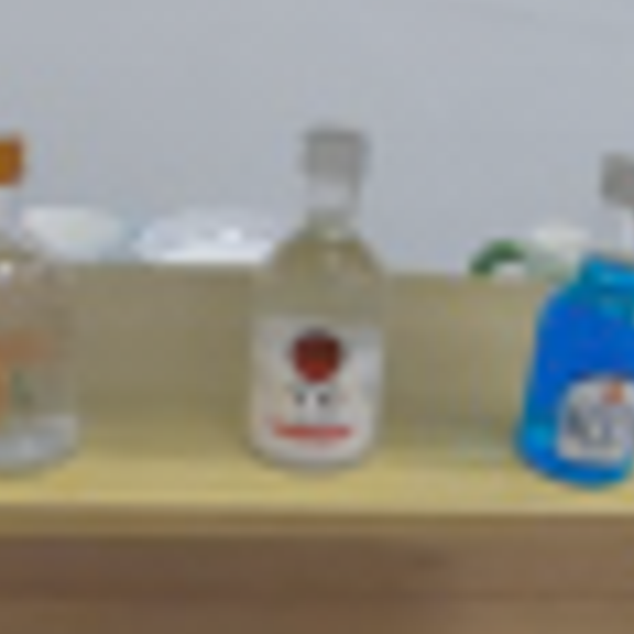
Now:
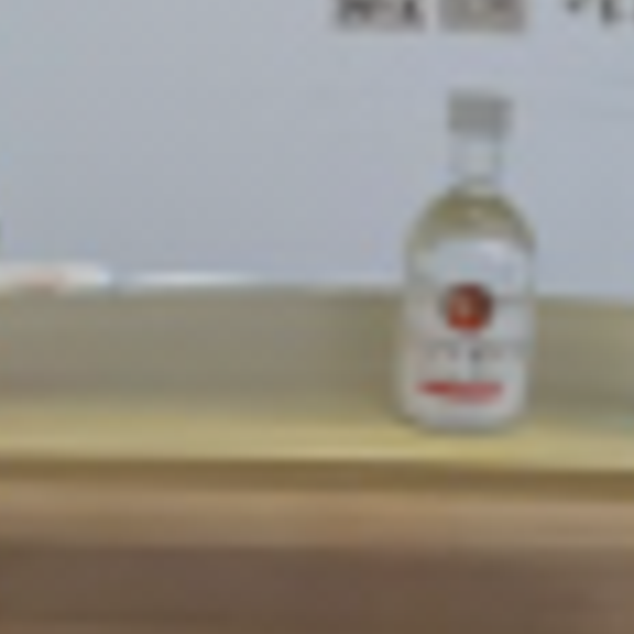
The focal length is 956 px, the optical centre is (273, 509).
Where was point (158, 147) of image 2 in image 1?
[19, 44]
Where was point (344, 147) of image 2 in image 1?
[209, 42]
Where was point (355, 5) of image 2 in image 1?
out of view
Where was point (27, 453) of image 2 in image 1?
out of view
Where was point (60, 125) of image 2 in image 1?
out of view
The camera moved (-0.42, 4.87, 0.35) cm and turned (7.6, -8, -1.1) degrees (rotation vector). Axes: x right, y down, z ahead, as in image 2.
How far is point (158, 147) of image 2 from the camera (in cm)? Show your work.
Match in image 1: (19, 44)
Lens distortion: too large to triangulate
Depth: about 199.1 cm
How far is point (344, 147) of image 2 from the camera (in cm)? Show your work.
Match in image 1: (209, 42)
Lens distortion: too large to triangulate
Depth: about 196.4 cm
